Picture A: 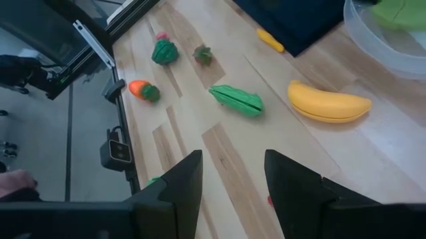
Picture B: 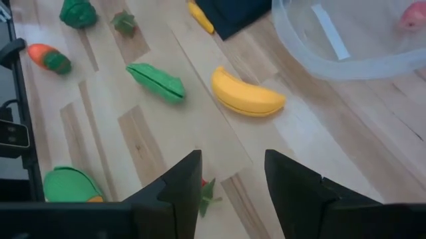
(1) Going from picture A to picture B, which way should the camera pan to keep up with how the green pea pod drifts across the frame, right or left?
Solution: left
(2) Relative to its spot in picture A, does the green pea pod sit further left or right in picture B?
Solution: left
